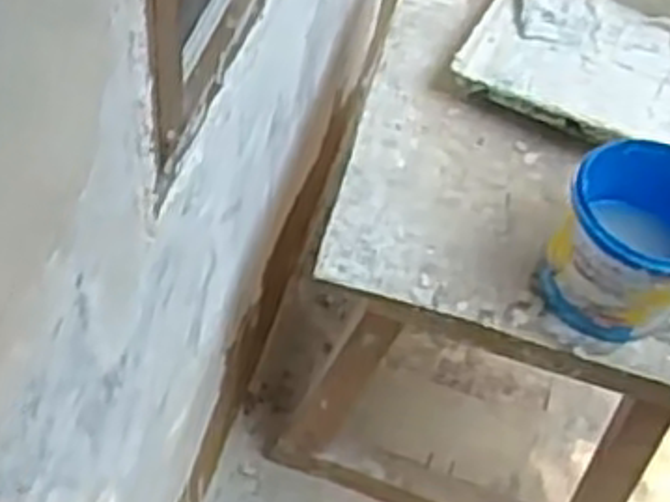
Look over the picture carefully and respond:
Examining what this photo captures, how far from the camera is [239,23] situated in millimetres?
1069

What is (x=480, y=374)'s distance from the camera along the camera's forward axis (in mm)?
1846

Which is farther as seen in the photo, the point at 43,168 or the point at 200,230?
the point at 200,230

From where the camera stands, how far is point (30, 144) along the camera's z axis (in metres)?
0.642

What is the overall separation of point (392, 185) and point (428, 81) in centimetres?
17.8

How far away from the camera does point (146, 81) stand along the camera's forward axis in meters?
0.831

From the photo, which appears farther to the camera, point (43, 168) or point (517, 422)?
point (517, 422)

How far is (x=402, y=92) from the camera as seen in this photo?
142.2cm

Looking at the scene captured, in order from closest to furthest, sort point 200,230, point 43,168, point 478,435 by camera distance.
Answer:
point 43,168 → point 200,230 → point 478,435

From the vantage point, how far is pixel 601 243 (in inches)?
45.26

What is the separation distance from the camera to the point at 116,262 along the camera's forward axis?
0.883 meters

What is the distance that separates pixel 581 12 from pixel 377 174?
0.409 meters

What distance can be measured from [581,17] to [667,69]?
130 mm

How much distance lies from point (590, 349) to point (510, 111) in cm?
34.1

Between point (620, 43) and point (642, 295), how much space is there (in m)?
0.475

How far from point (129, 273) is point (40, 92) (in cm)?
30.5

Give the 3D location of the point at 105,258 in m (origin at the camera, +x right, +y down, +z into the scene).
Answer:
(-0.176, 0.006, 0.856)

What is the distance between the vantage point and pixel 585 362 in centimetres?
127.3

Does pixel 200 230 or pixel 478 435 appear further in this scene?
pixel 478 435

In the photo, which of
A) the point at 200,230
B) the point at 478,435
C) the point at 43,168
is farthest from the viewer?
the point at 478,435

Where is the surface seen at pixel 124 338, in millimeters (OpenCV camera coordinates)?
(-181, 75, 958)

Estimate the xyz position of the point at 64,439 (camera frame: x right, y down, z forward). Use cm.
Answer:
(-21.3, 14.8, 87.9)

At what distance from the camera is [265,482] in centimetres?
167.1
